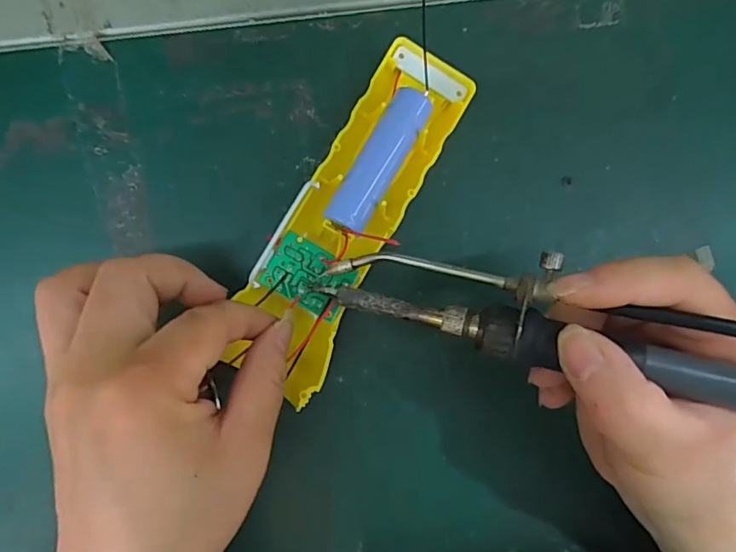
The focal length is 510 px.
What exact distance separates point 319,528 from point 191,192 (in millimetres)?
167

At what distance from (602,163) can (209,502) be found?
22.9 cm

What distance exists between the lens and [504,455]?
0.253m

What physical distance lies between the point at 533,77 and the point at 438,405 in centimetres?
16.5

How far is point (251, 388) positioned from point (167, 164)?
0.117 meters

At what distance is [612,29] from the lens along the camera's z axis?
0.831 feet

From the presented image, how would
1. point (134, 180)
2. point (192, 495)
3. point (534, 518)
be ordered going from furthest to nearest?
point (534, 518) > point (134, 180) > point (192, 495)

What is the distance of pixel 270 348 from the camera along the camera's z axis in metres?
0.189

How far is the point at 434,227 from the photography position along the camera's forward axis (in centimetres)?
24.5

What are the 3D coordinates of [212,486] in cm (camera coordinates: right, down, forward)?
(-4.6, 6.3, 15.3)

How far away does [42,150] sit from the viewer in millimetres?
228

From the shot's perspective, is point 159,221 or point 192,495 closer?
point 192,495

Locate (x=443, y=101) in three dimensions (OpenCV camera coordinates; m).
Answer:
(0.035, -0.080, 0.236)

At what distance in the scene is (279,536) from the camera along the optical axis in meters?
0.240

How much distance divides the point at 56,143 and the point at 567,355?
0.228 m

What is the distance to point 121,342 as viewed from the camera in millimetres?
158

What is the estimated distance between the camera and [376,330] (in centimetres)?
24.3

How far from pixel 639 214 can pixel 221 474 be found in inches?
8.89

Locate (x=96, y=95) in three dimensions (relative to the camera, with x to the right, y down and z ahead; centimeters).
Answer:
(-12.1, -8.1, 23.0)

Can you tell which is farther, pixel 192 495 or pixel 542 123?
pixel 542 123

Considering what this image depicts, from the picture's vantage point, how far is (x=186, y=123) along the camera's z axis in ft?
0.769

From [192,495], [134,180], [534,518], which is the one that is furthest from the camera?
[534,518]

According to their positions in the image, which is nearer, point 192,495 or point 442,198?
point 192,495
